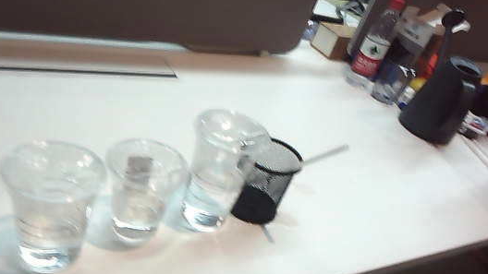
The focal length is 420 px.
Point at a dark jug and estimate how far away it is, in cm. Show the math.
Location: (435, 113)
Edge pixels: (425, 83), (464, 115)
Size in pixels = √((464 − 425)² + (115 − 83)²) = 50 px
Physical size ≈ 11.6 cm
Distance = focal length × physical size / size in pixels = 420 × 11.6 / 50 = 97.4 cm
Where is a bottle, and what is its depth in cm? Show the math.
Location: (380, 37)
Edge pixels: (366, 36), (388, 48)
Size in pixels = √((388 − 366)² + (48 − 36)²) = 25 px
Physical size ≈ 6.6 cm
Distance = focal length × physical size / size in pixels = 420 × 6.6 / 25 = 110.9 cm
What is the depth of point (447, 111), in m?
0.964
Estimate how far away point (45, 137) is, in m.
0.648
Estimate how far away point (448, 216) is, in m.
0.774
